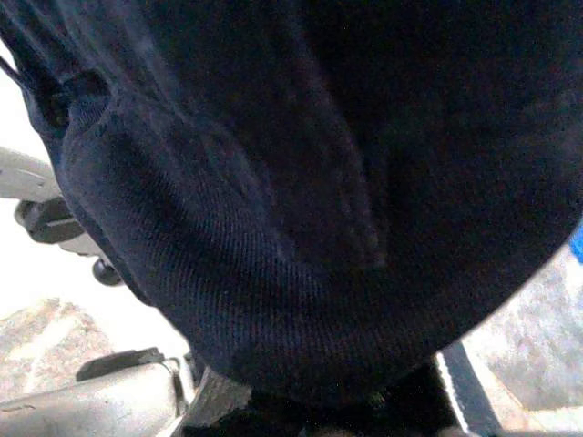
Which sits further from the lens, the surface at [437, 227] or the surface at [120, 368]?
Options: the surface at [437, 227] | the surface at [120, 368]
the surface at [120, 368]
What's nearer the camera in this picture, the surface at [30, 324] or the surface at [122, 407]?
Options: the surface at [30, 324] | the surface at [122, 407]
the surface at [122, 407]
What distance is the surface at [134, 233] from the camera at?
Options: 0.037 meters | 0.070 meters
0.070 meters
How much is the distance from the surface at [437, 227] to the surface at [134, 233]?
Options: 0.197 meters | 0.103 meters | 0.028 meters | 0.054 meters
0.054 meters
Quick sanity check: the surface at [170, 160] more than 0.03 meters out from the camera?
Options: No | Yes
Yes
